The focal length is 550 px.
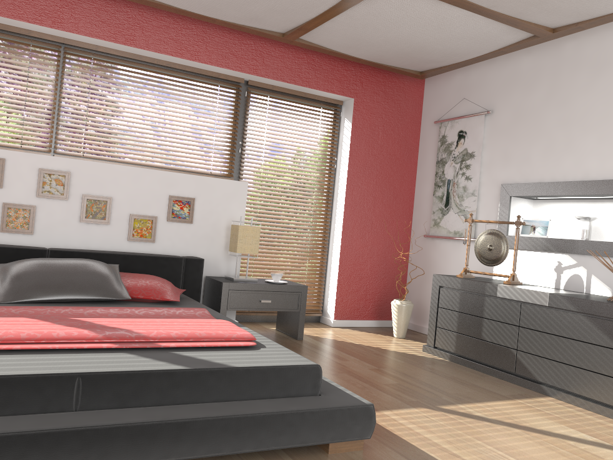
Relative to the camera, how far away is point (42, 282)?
122 inches

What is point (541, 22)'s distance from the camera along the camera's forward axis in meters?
3.70

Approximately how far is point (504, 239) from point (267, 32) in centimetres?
240

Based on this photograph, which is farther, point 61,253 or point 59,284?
point 61,253

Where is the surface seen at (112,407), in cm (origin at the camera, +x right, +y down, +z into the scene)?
(-65, 60, 186)

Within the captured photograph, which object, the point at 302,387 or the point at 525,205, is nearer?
the point at 302,387

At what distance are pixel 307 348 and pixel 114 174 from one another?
1890 millimetres

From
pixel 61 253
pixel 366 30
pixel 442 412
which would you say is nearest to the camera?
pixel 442 412

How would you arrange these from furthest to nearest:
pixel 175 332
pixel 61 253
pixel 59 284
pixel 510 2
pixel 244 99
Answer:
1. pixel 244 99
2. pixel 61 253
3. pixel 510 2
4. pixel 59 284
5. pixel 175 332

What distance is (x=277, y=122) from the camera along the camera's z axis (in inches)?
194

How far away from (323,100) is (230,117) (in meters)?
0.93

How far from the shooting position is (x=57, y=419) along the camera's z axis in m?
1.72

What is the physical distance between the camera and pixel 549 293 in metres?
3.38

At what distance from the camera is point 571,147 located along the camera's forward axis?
3.97m

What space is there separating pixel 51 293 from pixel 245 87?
2.51m

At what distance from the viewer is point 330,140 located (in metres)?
5.19

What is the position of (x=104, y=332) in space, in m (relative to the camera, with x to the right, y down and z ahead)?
(-0.81, 0.41, 2.23)

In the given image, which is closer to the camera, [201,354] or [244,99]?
[201,354]

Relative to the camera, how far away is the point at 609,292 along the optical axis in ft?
11.9

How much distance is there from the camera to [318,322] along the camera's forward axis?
522cm

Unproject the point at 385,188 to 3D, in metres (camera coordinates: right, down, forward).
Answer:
(0.75, -0.40, 5.29)

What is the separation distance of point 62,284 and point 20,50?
77.2 inches

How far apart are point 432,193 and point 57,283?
11.2ft
